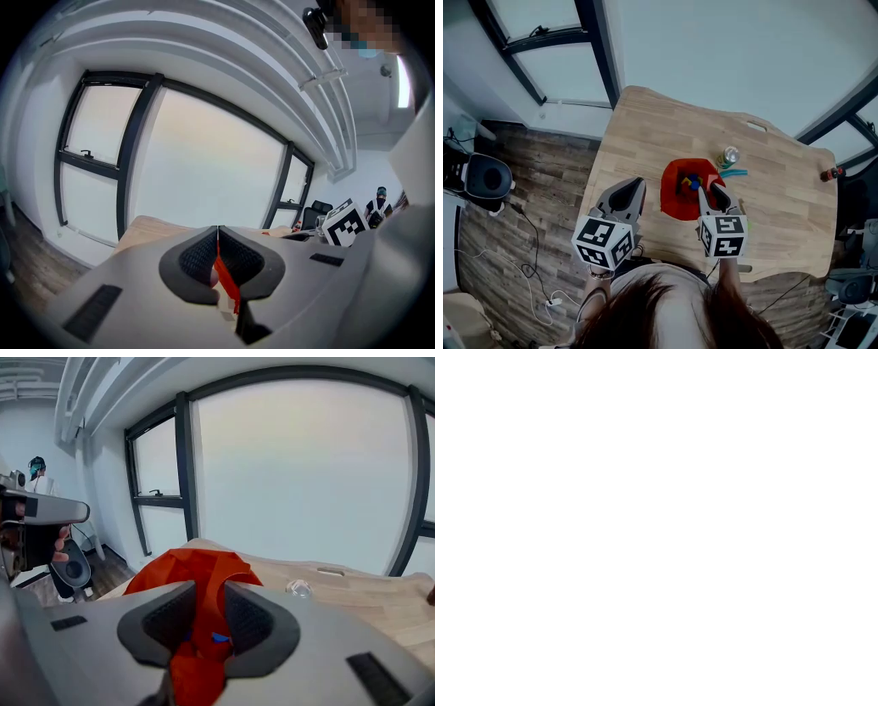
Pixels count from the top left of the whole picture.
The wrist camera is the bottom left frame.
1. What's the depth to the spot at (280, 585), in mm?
404
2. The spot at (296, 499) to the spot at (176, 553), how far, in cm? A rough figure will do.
78
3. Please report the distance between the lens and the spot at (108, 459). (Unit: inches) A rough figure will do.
41
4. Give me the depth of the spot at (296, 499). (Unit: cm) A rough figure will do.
70
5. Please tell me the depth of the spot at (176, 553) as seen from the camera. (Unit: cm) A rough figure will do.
18
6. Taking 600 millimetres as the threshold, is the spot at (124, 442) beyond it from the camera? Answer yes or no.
Yes.
